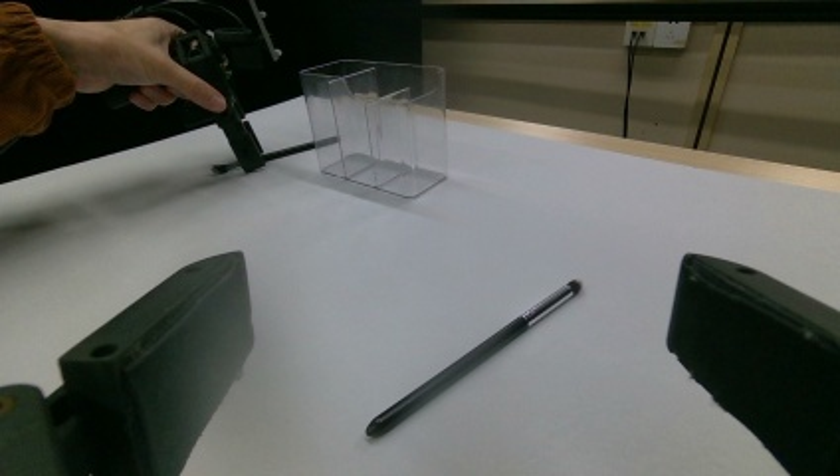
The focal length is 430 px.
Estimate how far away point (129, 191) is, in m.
0.440
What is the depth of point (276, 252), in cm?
32.3
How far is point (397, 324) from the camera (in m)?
0.250
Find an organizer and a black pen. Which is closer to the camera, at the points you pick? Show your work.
Organizer: pixel (375, 102), depth ≈ 35.0 cm
Black pen: pixel (389, 419), depth ≈ 19.2 cm
Comparison: 19.2 < 35.0
Closer to the camera: black pen
